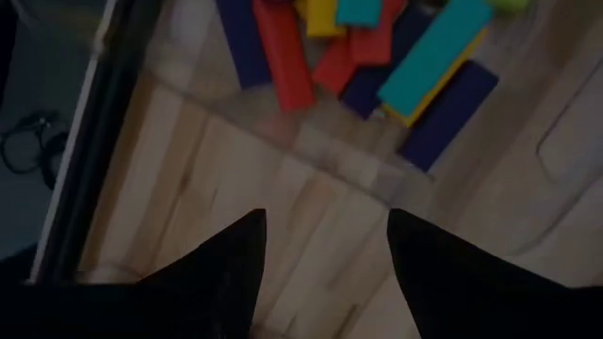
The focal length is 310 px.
Compared with the spot now at the image centre, does the blue block at [450, 109] slip out of the picture earlier or later when the camera turns right? -> later
Would moving the gripper leftward in the image take it from the blue block at [450, 109] toward the red block at [279, 39]? -> yes
Shove the yellow block at [409, 121] away from the red block at [279, 39]: does it go right or left in this picture? -> right
